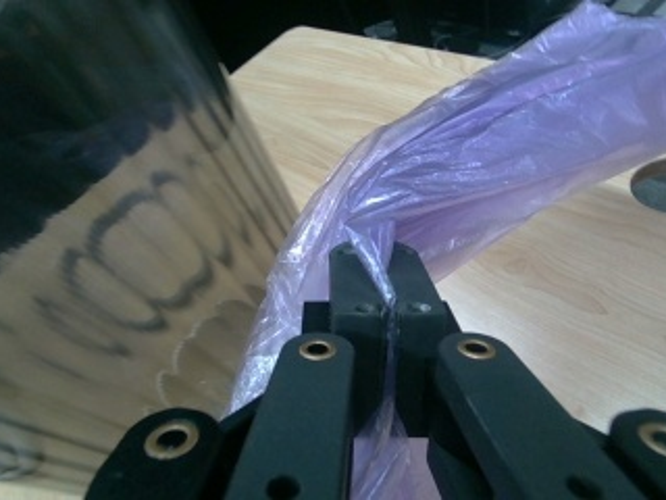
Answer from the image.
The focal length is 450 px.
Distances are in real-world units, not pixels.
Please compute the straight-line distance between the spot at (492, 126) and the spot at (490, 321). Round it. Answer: 0.18 m
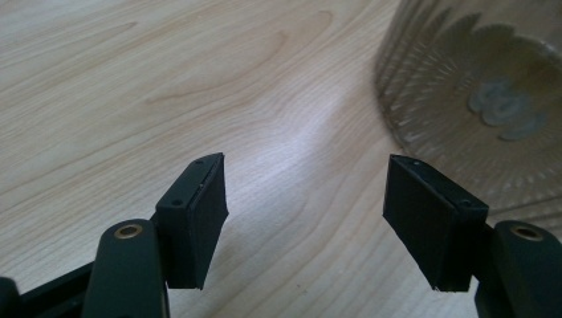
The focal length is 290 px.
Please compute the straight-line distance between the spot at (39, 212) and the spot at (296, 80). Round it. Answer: 0.14 m
